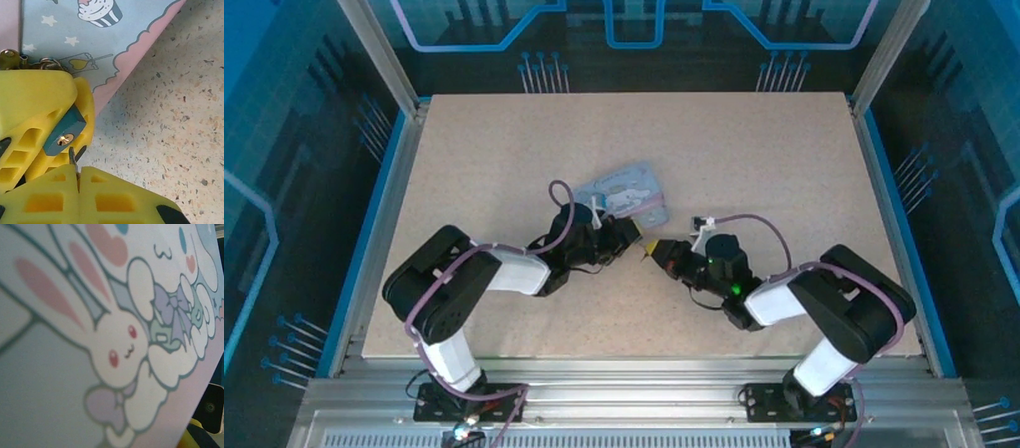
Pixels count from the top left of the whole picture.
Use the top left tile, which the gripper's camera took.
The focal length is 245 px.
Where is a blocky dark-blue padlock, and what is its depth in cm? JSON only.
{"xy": [62, 126], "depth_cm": 10.8}
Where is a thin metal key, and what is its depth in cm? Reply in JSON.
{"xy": [72, 156], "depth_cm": 12.5}
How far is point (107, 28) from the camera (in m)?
0.09
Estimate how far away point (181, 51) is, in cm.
15.6
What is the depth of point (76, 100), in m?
0.11
